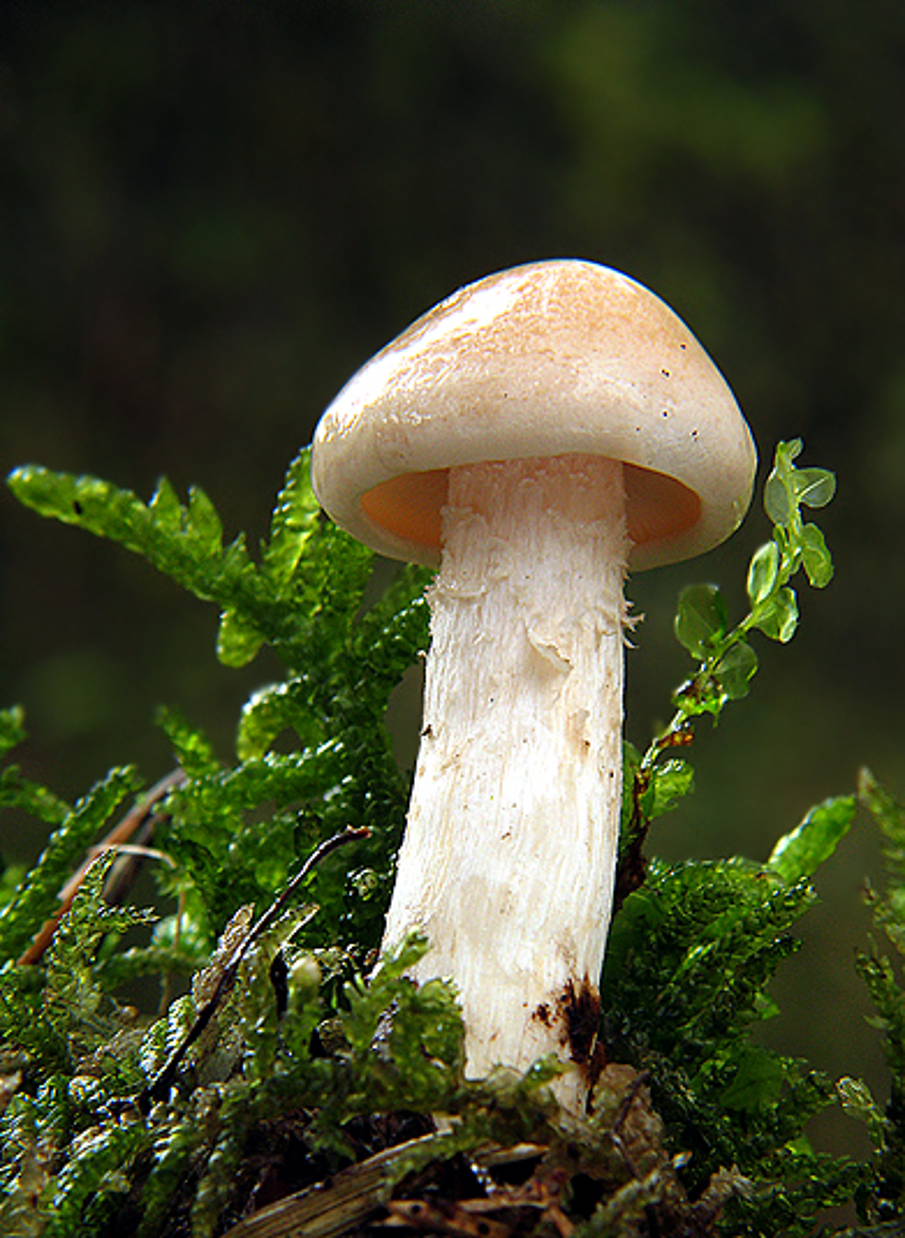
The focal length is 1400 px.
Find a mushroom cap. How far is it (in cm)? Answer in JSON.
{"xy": [540, 408], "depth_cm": 8.5}
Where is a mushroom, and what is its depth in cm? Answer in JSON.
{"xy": [528, 614], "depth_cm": 9.4}
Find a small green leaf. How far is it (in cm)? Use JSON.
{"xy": [813, 841], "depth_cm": 11.4}
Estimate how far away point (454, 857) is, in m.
0.09
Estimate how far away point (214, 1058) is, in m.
0.08
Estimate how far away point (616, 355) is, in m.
0.09
